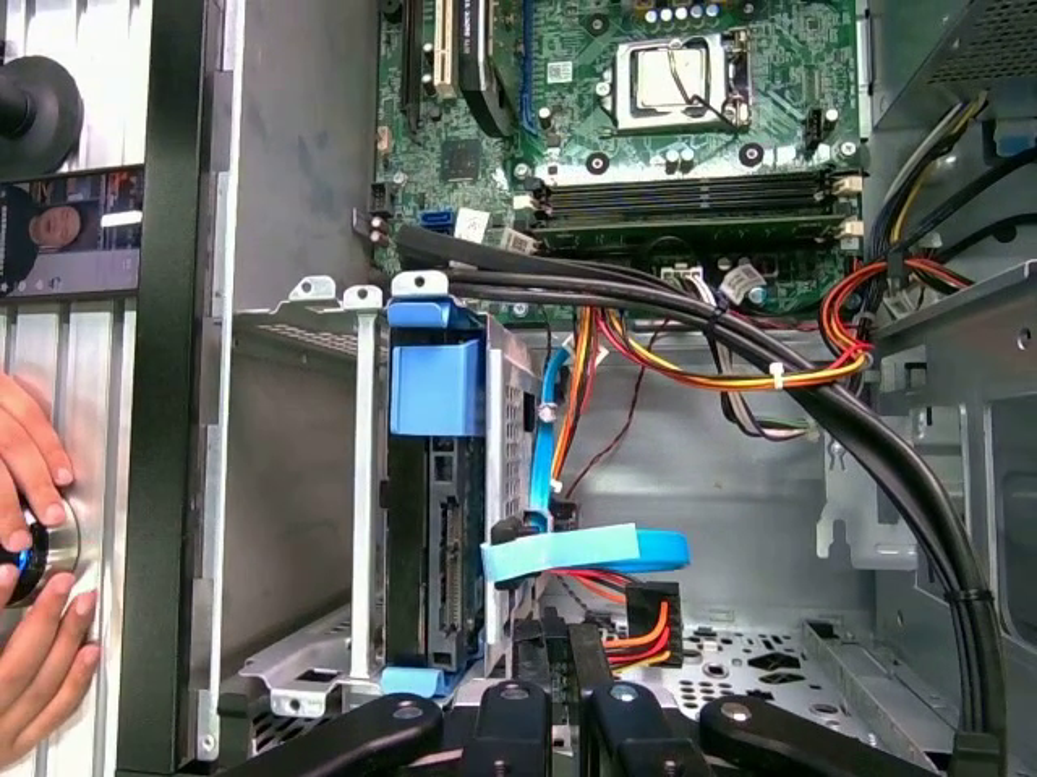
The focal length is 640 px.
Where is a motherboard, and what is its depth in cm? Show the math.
Location: (657, 136)
Edge pixels: (376, 157), (861, 157)
Span in the image = 861 − 376 = 485 px
True span ≈ 24.3 cm
Depth = focal length × true span ÷ span in the image = 640 × 24.3 ÷ 485 = 32.1 cm
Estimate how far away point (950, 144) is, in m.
0.279
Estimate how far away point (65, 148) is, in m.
0.401
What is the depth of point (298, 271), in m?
0.276
